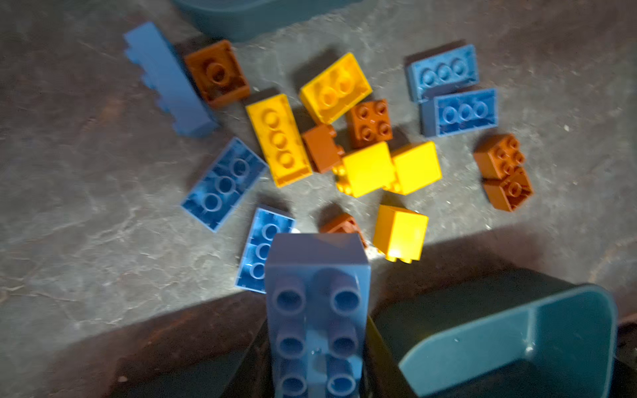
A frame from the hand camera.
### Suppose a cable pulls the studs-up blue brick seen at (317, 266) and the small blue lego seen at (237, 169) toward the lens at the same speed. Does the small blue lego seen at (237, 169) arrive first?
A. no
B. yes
A.

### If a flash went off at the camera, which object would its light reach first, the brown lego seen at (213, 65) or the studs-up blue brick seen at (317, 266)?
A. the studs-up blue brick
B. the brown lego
A.

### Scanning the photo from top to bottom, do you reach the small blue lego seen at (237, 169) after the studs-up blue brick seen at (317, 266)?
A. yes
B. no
B.

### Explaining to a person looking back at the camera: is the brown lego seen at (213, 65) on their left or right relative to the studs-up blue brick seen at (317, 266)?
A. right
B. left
A.

